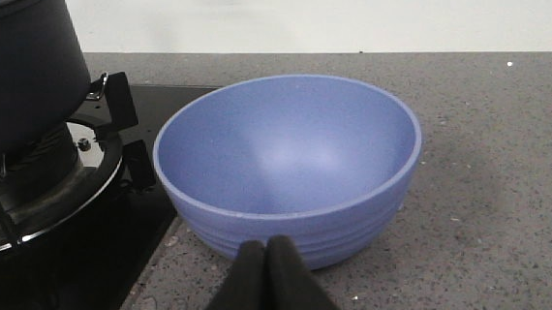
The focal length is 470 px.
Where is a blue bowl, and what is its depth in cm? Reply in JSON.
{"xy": [286, 168], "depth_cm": 33.1}
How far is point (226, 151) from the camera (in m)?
0.312
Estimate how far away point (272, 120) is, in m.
0.327
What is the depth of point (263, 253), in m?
0.104
